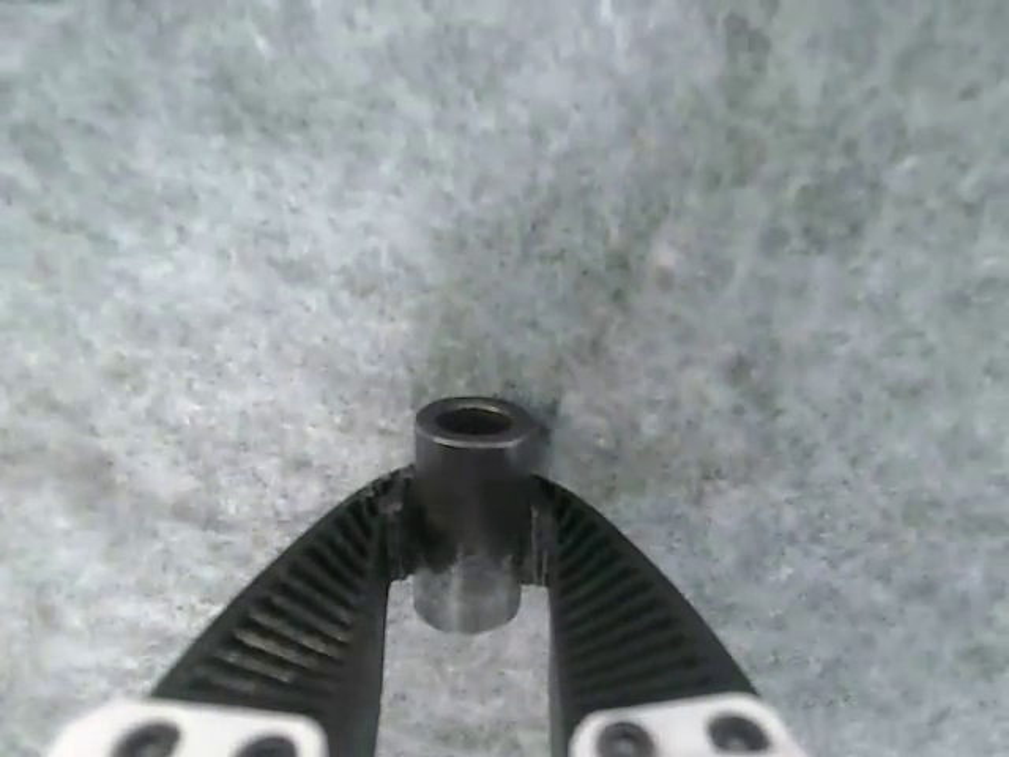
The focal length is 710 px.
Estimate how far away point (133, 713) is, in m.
0.073
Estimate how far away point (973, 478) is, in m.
0.124
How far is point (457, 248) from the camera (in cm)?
11.1
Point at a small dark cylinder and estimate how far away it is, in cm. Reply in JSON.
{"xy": [478, 442], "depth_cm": 10.2}
